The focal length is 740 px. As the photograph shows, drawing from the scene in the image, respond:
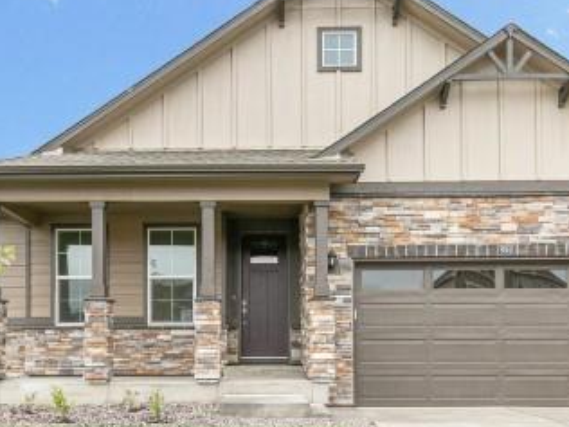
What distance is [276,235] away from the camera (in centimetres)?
1232

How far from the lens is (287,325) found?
39.9 feet

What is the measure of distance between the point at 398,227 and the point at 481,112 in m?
2.13

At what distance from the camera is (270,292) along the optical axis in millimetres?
12236

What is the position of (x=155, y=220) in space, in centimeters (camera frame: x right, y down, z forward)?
(-215, 12, 1223)

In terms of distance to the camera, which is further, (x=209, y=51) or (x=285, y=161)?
(x=209, y=51)

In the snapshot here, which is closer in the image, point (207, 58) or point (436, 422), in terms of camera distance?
point (436, 422)

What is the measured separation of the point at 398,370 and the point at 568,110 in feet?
15.1

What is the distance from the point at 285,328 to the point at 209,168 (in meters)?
3.40

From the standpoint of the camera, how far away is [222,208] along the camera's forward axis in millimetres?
11404

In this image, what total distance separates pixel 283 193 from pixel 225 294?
2405mm

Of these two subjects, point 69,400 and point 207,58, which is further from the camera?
point 207,58

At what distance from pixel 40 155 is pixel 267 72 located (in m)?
3.99

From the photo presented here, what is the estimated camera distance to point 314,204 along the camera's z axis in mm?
10617

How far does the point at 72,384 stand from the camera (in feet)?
33.5

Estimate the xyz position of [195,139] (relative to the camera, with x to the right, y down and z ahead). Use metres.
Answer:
(-1.50, -1.23, 12.37)

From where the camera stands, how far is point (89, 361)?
10.2 metres

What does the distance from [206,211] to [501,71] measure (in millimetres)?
4728

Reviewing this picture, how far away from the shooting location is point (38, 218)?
12237 millimetres

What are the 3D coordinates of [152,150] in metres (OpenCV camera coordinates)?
(-2.20, -1.05, 12.24)

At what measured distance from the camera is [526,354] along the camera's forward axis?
436 inches
